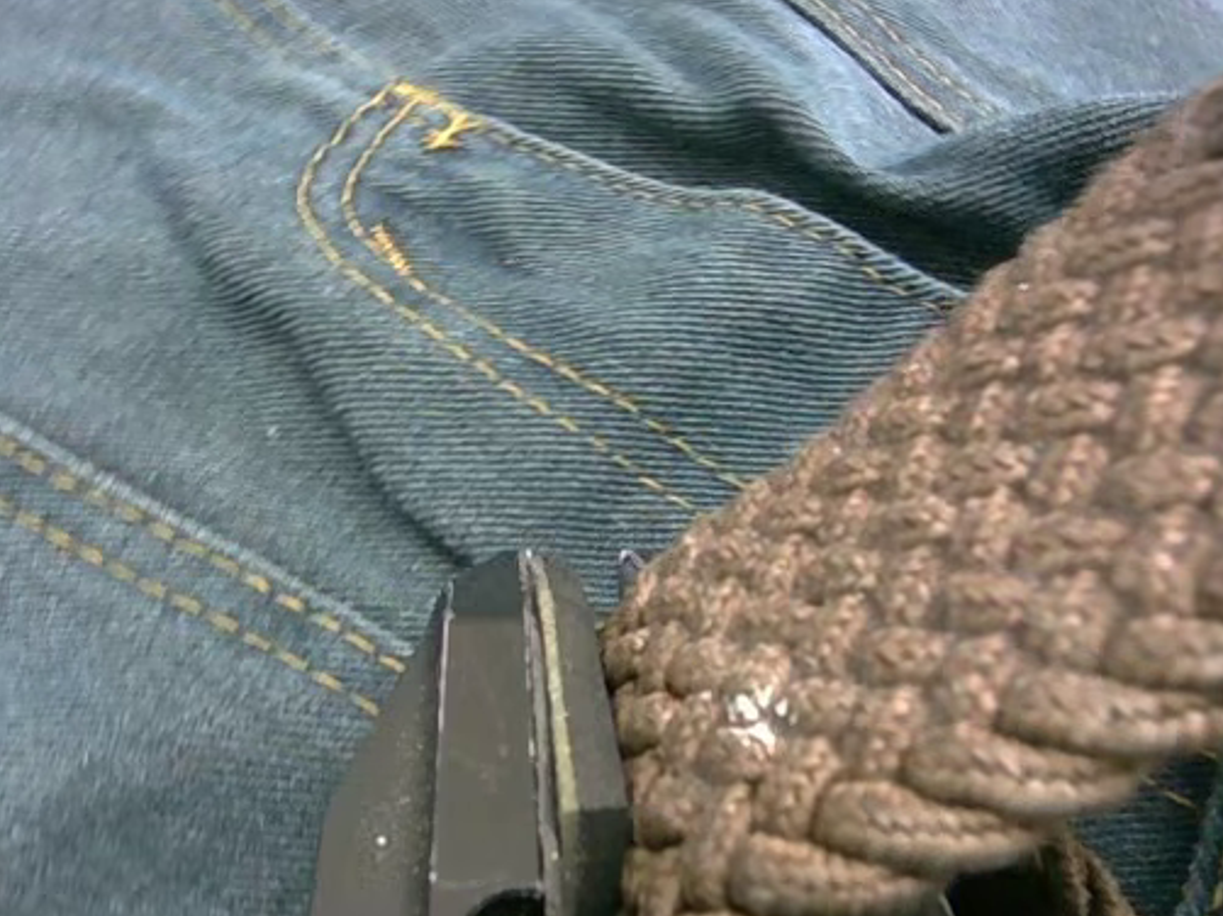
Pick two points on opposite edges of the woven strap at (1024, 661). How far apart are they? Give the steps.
True size ≈ 2.7 cm
Edge pixels: (832, 432), (1133, 790)
Apparent size = √((1133 − 832)² + (790 − 432)²) = 468 px
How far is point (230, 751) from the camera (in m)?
0.099
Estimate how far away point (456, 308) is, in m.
0.122
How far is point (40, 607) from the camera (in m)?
0.106
